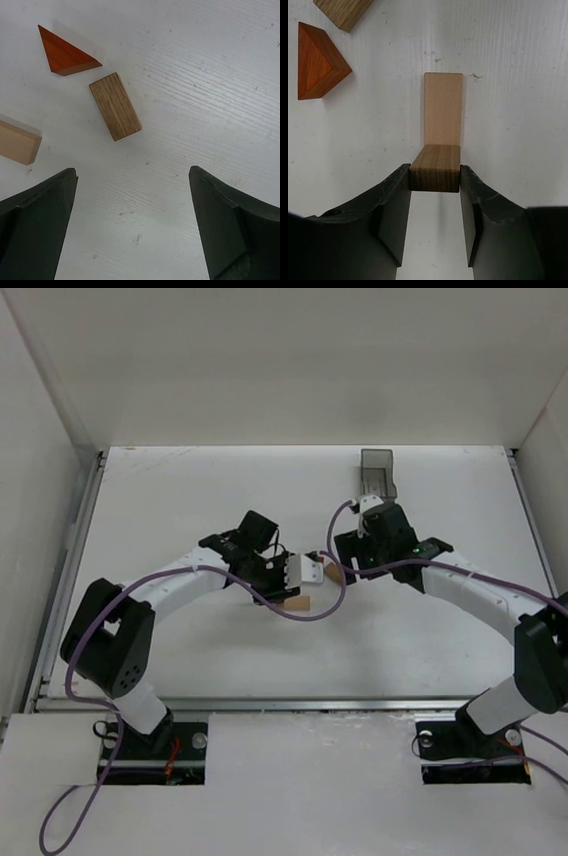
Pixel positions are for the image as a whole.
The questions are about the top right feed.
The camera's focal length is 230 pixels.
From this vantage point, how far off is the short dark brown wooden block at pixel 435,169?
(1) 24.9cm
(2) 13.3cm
(2)
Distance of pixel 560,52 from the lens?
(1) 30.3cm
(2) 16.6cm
(2)
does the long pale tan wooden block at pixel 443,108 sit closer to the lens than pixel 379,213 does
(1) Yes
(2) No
(2)
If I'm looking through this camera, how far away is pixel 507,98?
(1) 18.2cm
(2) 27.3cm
(1)
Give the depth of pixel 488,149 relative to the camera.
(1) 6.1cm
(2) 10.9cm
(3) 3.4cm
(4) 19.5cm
(4)
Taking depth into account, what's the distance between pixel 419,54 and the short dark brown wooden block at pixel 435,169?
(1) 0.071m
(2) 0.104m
(2)
